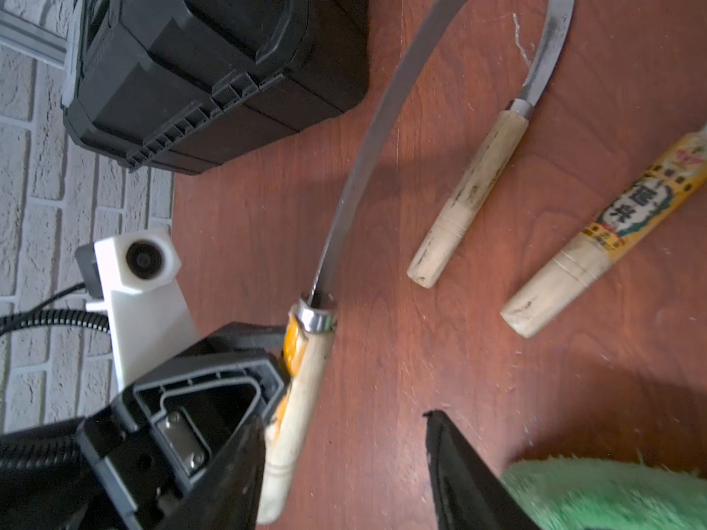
What's the depth to pixel (363, 463)? Give it in mm. A rough figure will do.
Answer: 278 millimetres
Please tell me the depth of pixel (552, 509) as seen from the camera. Give it in mm. A rough figure will do.
Answer: 133 millimetres
camera to pixel (148, 79) distance pls
Give it in mm. A rough figure will do.
Answer: 261 millimetres
When you look at this photo, can you tell me which of the two, pixel (306, 194) or pixel (247, 502), is positioned farther away from the camera that took it?
Answer: pixel (306, 194)
